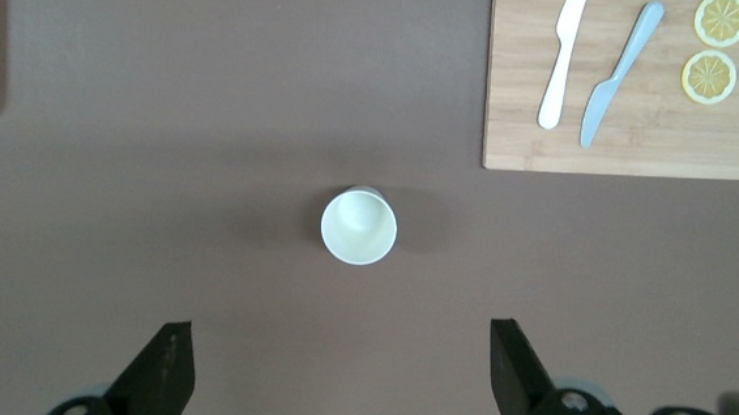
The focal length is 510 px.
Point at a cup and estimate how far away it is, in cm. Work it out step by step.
Location: (359, 227)
Edge pixels: (337, 195), (379, 258)
Size in the image = √((379 − 337)² + (258 − 195)²) = 76 px
Real size ≈ 8.4 cm
Distance = focal length × real size ÷ size in the image = 510 × 8.4 ÷ 76 = 56.4 cm
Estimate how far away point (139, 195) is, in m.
0.592
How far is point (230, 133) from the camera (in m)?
0.582
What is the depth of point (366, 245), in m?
0.529
